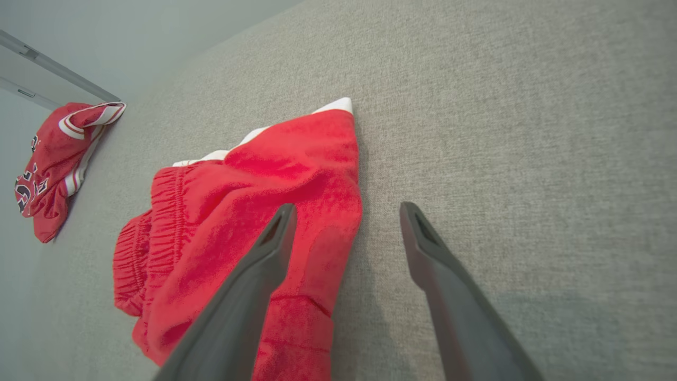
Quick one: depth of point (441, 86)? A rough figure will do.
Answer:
Depth: 14 centimeters.
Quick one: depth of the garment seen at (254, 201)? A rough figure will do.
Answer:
Depth: 14 centimeters.
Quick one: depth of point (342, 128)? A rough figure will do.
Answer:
Depth: 15 centimeters.
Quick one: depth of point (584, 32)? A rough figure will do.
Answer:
Depth: 12 centimeters.
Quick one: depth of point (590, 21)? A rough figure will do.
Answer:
Depth: 12 centimeters.
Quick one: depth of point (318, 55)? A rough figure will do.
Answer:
Depth: 20 centimeters.
